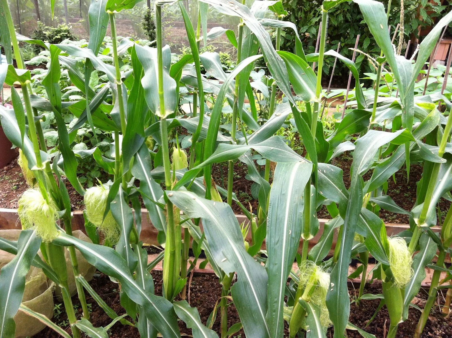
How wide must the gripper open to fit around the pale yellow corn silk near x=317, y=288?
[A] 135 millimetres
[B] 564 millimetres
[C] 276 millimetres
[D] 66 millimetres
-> [D] 66 millimetres
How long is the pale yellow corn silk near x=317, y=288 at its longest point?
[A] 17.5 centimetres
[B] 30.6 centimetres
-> [A] 17.5 centimetres
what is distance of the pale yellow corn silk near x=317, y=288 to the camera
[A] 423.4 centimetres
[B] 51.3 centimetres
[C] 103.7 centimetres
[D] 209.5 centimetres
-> [C] 103.7 centimetres
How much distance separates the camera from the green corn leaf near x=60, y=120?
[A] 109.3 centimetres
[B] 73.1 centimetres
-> [A] 109.3 centimetres
